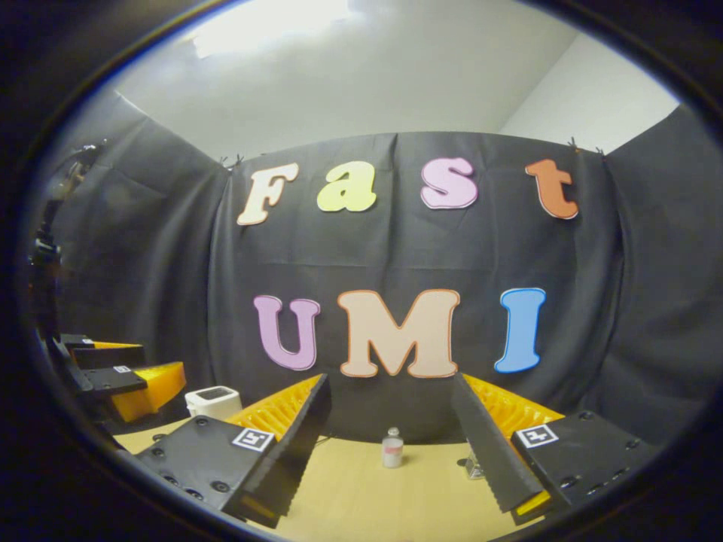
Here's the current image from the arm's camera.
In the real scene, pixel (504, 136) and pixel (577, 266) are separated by 24.7 in, point to point.
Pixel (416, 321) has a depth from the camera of 27.0 in.
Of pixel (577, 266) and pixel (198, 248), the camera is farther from pixel (198, 248).
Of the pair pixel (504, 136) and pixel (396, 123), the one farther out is pixel (396, 123).
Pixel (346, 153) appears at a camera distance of 33.8 in.
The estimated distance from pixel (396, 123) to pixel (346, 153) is 55.5 in.
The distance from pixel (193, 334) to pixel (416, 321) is 35.8 in.
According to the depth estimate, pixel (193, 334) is 32.5 in from the camera.
